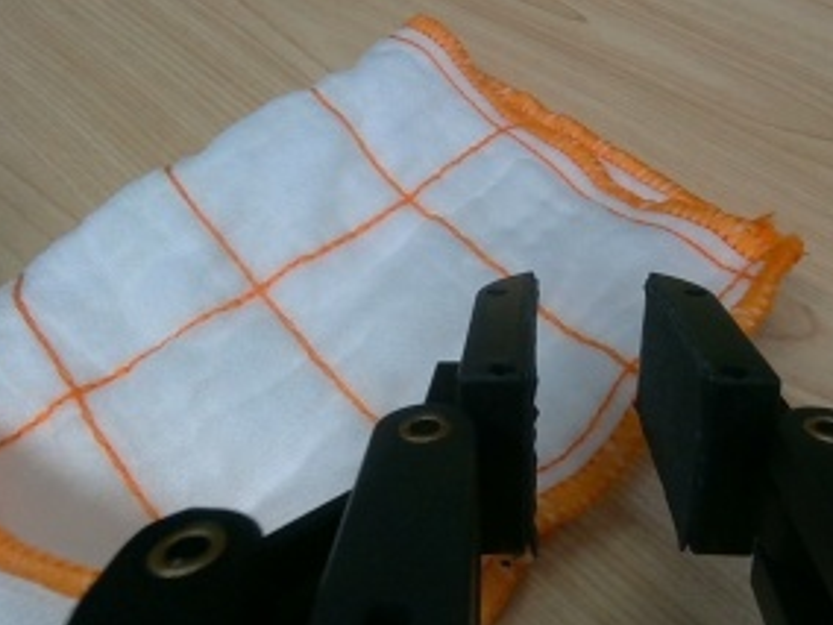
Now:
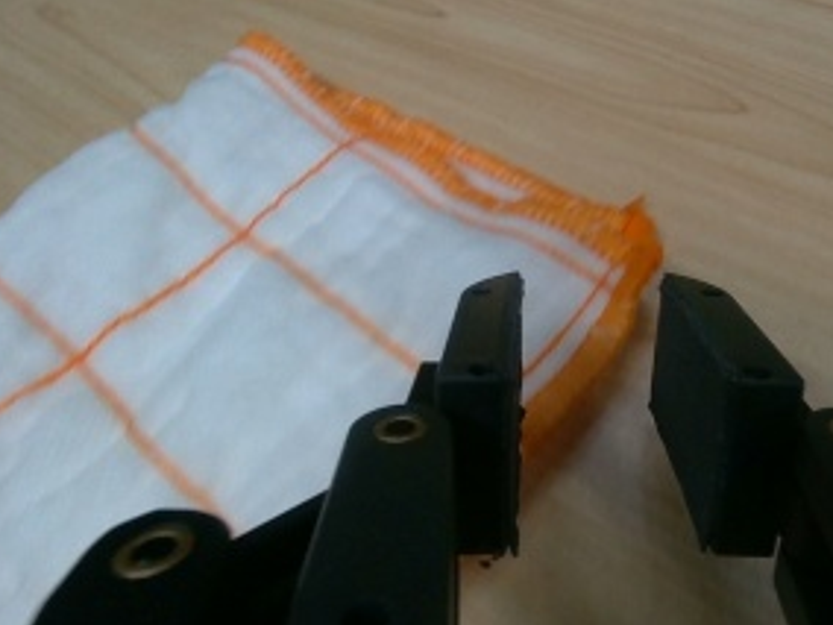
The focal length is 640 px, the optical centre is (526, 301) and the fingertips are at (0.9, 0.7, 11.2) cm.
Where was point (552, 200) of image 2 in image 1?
[693, 203]
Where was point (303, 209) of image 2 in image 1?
[465, 183]
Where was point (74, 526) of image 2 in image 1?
[271, 430]
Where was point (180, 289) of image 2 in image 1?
[351, 239]
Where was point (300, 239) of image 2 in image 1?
[464, 209]
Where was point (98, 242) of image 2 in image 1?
[284, 188]
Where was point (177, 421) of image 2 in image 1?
[359, 353]
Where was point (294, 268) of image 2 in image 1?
[460, 234]
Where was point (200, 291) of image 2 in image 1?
[370, 244]
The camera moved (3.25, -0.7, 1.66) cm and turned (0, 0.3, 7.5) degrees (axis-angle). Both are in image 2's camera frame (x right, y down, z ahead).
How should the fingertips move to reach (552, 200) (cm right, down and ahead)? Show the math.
In image 1: (693, 203)
Lens distortion: small
Without the rotation = (693, 203) rotated by (0, -0.3, -7.5) degrees = (675, 182)
Shift in x = 675 - 552 = 123 px
Pixels from centre = 675 - 526 = 149 px
Depth = (focal length × move right - pixels from centre × move ahead) / shift = (640 × 3.25 - 149 × 1.66) / 123 = (2080 - 247.34) / 123 = 1832.66 / 123 = 14.9 cm
Right of the camera = (x - centre x) × depth / focal length = (552 - 526) × 14.9 / 640 = 0.6 cm
Down from the camera = (y - centre y) × depth / focal length = (200 - 301) × 14.9 / 640 = -2.4 cm
Offset = (right, down, depth) - fingertips = (0.6, -2.4, 14.9) - (0.9, 0.7, 11.2) = (-0.3, -3.1, 3.7) cm
If I closed now, would that point be between the fingertips? no
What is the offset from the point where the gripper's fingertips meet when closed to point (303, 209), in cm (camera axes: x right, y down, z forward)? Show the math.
In image 1: (465, 183)
Lens distortion: small
Without the rotation = (465, 183) rotated by (0, -0.3, -7.5) degrees = (447, 192)
Shift in x = 447 - 303 = 144 px
Pixels from centre = 447 - 526 = -79 px
Depth = (focal length × move right - pixels from centre × move ahead) / shift = (640 × 3.25 - (-79) × 1.66) / 144 = (2080 - (-131.14)) / 144 = 2211.14 / 144 = 15.4 cm
Right of the camera = (x - centre x) × depth / focal length = (303 - 526) × 15.4 / 640 = -5.4 cm
Down from the camera = (y - centre y) × depth / focal length = (209 - 301) × 15.4 / 640 = -2.2 cm
Offset = (right, down, depth) - fingertips = (-5.4, -2.2, 15.4) - (0.9, 0.7, 11.2) = (-6.3, -2.9, 4.2) cm
If I closed now, would that point be between the fingertips? no
